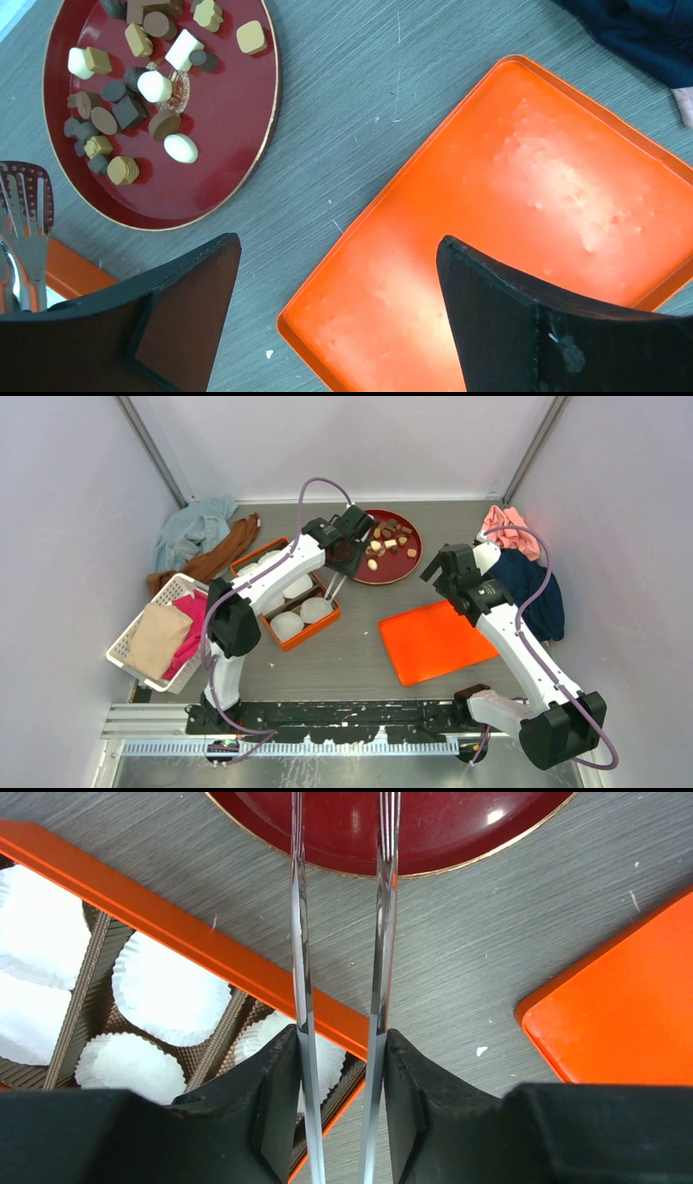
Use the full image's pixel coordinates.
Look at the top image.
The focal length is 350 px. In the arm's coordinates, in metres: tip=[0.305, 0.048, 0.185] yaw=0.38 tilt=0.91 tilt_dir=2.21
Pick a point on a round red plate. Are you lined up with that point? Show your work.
Round red plate: pixel (211, 156)
Where the gripper would land if it went straight down: (400, 219)
Gap right in the image ≈ -0.193 m
Gap up in the image ≈ 0.063 m
Image right, in the arm's axes = (cos(yaw), sin(yaw)) = (cos(0.38), sin(0.38)) = (0.929, 0.371)
Image up, in the arm's axes = (-sin(yaw), cos(yaw)) = (-0.371, 0.929)
Move = gap right * image right + gap up * image up = -0.193 * (0.929, 0.371) + 0.063 * (-0.371, 0.929) = (-0.203, -0.013) m
Goal = tip + move = (0.305, 0.048) + (-0.203, -0.013) = (0.102, 0.035) m
Distance to move = sqrt((-0.203)^2 + (-0.013)^2) = 0.203 m
Lined up (within 0.02 m)? 0.203 >= 0.02, so no
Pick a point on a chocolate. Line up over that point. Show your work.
Chocolate: pixel (155, 85)
Where the gripper would land if it went straight down: (400, 219)
Gap right in the image ≈ -0.245 m
Gap up in the image ≈ 0.137 m
Image right, in the arm's axes = (cos(yaw), sin(yaw)) = (cos(0.38), sin(0.38)) = (0.929, 0.371)
Image up, in the arm's axes = (-sin(yaw), cos(yaw)) = (-0.371, 0.929)
Move = gap right * image right + gap up * image up = -0.245 * (0.929, 0.371) + 0.137 * (-0.371, 0.929) = (-0.278, 0.036) m
Goal = tip + move = (0.305, 0.048) + (-0.278, 0.036) = (0.027, 0.084) m
Distance to move = sqrt((-0.278)^2 + 0.036^2) = 0.280 m
Lined up before the move (within 0.02 m)? 0.280 >= 0.02, so no
